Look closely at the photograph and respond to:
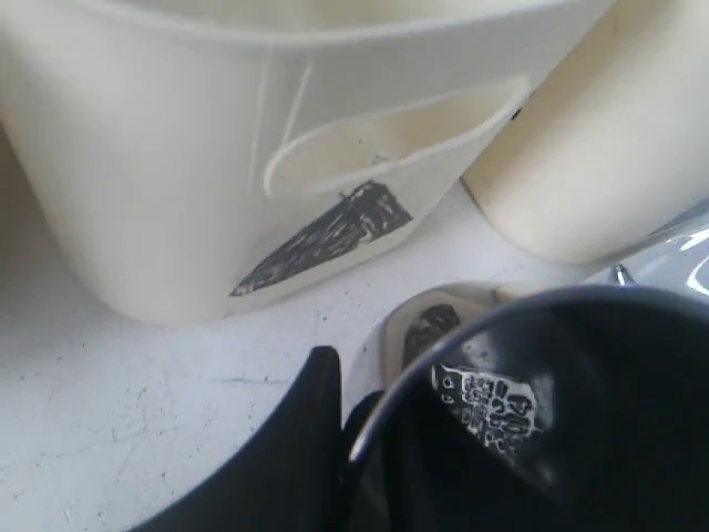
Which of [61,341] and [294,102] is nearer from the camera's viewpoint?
[294,102]

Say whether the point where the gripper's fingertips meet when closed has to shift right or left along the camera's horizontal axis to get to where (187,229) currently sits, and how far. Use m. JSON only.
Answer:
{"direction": "left", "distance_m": 0.042}

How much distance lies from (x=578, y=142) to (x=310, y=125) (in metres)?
0.141

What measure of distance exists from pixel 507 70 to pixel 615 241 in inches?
5.85

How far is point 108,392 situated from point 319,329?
7.9cm

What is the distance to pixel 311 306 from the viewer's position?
0.227 m

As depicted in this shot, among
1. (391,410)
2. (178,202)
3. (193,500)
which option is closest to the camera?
(193,500)

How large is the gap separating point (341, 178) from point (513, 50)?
5.2cm

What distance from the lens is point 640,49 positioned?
6.97 inches

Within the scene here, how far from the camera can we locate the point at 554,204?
23.8cm

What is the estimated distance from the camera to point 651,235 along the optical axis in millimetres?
259

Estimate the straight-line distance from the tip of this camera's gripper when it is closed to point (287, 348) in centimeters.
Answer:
9.9

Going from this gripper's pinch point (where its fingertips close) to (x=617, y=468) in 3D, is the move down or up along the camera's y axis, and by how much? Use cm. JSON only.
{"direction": "down", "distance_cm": 2.4}

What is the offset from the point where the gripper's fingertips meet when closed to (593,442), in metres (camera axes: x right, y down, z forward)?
(0.062, 0.022, 0.027)

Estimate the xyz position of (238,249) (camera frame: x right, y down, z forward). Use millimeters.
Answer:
(-32, 2, 150)

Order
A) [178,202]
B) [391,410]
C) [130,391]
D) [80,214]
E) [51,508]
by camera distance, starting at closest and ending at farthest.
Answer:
[391,410] → [178,202] → [80,214] → [51,508] → [130,391]

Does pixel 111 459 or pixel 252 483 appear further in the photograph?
pixel 111 459

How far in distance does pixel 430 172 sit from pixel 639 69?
77 millimetres

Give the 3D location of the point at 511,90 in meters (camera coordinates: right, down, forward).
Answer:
(0.045, -0.043, 0.156)

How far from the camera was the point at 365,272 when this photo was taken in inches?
9.54

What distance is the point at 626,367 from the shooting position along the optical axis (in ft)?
0.476

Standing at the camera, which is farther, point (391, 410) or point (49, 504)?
point (49, 504)

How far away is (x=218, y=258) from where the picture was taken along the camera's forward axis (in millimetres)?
151

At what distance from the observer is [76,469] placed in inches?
6.91

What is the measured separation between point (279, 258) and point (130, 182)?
0.063 metres

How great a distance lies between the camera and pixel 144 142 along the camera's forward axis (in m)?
0.103

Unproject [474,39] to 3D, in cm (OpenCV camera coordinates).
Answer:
(2.4, -4.0, 10.9)
